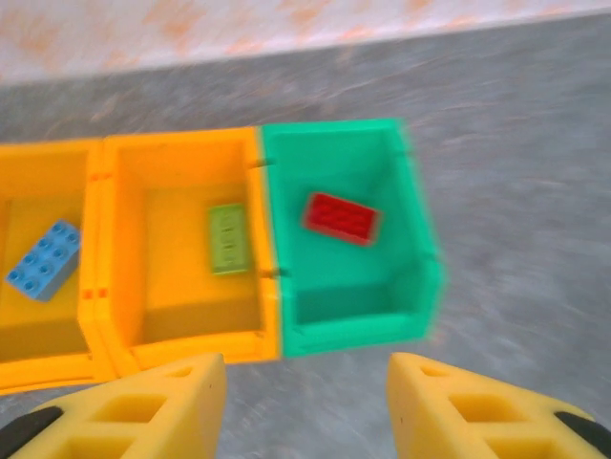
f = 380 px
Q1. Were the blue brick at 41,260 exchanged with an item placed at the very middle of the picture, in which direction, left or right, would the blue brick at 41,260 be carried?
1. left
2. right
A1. 2

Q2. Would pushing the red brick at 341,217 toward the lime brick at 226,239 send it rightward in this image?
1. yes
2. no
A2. 2

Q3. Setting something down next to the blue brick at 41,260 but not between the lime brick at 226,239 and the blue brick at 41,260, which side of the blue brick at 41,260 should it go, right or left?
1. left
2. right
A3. 1

